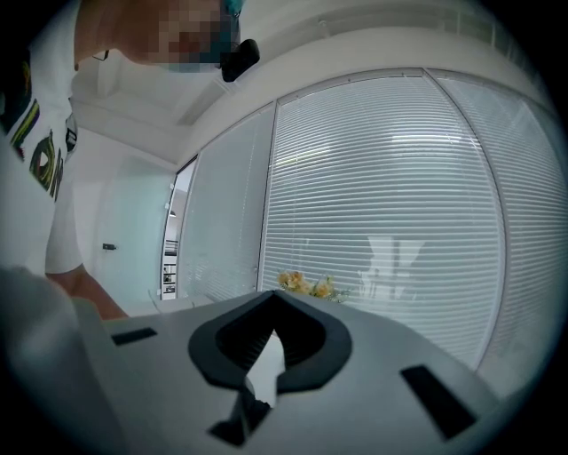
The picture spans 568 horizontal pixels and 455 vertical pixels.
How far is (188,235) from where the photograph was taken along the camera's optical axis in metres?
1.101

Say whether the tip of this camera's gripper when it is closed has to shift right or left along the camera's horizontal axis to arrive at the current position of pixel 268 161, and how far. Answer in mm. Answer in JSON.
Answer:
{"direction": "left", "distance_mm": 91}

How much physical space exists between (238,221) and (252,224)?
0.401ft

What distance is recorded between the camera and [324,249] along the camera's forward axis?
513 mm

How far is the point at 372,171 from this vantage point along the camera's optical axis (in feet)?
1.517

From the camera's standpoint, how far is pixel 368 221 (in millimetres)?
447

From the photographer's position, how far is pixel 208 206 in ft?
3.265

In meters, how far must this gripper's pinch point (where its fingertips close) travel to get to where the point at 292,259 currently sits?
0.476

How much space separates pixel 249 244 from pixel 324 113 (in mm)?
856

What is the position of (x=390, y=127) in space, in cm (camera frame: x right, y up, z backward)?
(48.1, 44.6, -43.0)

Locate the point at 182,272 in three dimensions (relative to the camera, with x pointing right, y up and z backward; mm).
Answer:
(-988, -448, -1071)

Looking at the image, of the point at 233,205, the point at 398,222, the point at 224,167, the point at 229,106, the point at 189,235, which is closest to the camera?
the point at 398,222

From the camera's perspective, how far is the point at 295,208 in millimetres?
608

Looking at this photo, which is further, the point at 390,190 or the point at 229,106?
the point at 229,106

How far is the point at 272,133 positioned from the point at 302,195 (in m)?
0.515

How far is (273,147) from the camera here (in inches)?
29.52

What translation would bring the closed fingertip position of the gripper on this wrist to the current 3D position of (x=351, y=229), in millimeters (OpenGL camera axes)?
(259, 39, -367)

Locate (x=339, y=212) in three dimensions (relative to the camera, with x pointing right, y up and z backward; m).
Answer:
(0.216, 0.052, -0.508)

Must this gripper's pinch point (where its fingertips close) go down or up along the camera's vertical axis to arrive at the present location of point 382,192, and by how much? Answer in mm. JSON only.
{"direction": "up", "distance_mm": 179}

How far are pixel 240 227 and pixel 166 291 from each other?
2085mm

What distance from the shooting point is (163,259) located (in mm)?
1594

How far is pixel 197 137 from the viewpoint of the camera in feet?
5.118

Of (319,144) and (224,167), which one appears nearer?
(319,144)

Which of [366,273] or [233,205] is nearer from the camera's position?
[366,273]

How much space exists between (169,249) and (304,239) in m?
2.277

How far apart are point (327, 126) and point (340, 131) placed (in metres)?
0.081

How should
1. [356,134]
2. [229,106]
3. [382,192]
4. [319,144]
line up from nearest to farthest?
[382,192]
[356,134]
[319,144]
[229,106]
